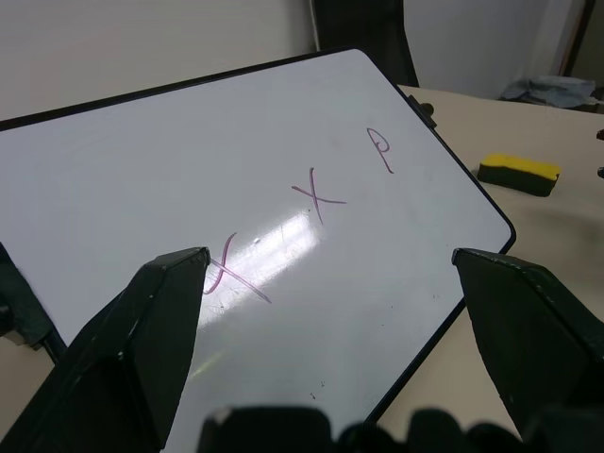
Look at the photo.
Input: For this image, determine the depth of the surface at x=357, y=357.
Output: Roughly 18cm.
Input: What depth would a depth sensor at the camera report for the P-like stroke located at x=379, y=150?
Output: Roughly 26cm.
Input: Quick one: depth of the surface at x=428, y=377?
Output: Roughly 20cm.
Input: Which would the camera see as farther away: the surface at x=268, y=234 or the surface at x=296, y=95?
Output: The surface at x=296, y=95.
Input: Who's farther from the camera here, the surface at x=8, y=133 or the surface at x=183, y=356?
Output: The surface at x=8, y=133.
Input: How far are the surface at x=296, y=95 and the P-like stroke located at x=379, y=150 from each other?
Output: Roughly 7cm.
